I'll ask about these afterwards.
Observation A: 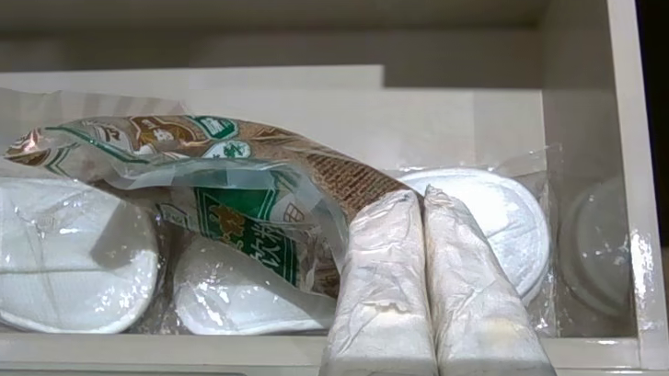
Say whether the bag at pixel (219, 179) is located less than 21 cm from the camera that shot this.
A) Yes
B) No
B)
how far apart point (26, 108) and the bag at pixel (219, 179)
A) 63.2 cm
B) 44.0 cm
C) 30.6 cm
C)
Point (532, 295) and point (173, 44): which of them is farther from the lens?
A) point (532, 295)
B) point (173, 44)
B)
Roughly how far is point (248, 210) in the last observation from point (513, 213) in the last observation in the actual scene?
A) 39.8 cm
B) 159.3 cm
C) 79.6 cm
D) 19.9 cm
D)
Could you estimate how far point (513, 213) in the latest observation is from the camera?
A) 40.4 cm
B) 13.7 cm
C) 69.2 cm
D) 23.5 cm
A)
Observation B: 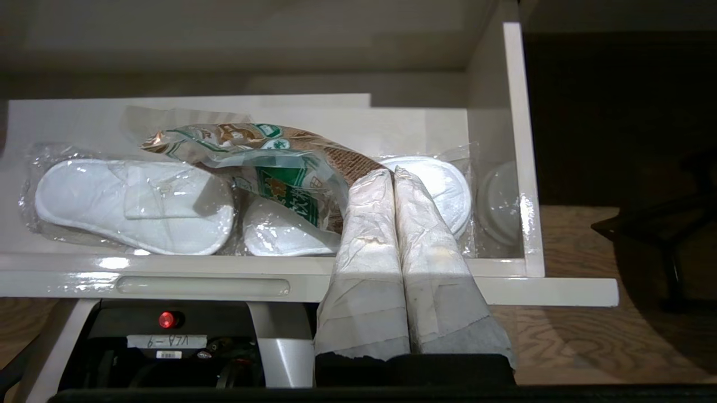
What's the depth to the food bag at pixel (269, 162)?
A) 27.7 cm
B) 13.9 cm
A)
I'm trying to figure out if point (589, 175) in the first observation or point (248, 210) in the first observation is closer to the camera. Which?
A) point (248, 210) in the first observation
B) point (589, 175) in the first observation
A)
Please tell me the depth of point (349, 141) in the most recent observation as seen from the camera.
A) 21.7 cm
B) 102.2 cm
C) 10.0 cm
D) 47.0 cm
D)
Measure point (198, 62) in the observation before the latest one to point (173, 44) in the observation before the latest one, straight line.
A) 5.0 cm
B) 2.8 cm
B)
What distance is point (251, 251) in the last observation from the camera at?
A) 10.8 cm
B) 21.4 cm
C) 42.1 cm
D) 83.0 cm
C)
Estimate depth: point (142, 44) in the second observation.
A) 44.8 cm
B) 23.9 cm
A)
